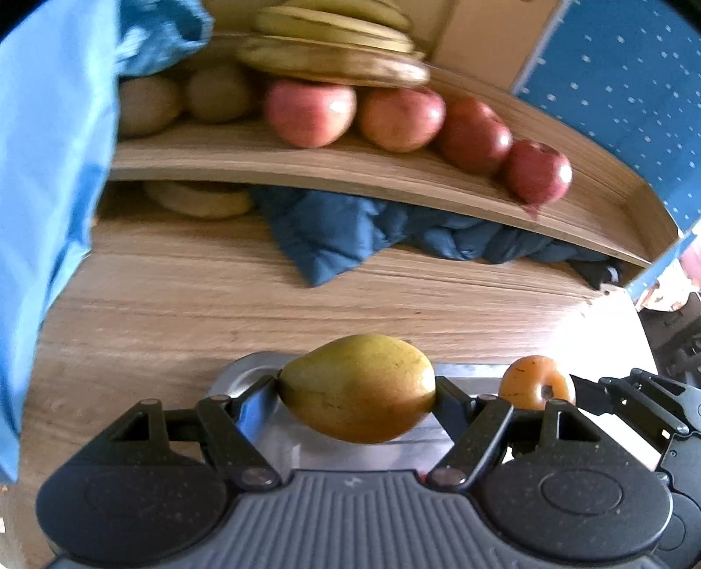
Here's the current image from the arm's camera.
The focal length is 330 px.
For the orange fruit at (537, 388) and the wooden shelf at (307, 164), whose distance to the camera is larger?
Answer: The wooden shelf.
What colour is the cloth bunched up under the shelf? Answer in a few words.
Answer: Dark blue
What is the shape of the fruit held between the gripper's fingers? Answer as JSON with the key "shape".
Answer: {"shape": "oval"}
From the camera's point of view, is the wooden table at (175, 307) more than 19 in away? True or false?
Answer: False.
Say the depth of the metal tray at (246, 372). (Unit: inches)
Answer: 7.0 in.
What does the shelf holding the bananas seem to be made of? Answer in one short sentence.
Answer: The shelf seems to be made of wood.
